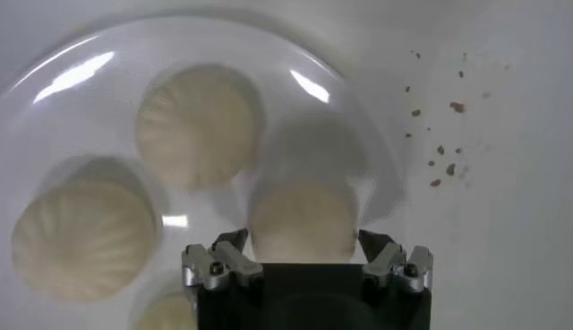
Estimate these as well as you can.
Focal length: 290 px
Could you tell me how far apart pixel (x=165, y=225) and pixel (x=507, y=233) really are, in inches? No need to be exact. About 12 in.
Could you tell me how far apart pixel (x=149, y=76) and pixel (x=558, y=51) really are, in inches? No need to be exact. About 14 in.
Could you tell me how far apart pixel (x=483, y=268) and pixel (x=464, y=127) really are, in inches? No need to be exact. About 5 in.
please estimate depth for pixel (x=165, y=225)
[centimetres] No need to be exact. About 22 cm.
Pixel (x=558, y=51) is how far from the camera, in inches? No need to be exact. About 11 in.
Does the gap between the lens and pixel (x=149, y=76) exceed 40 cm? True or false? False.
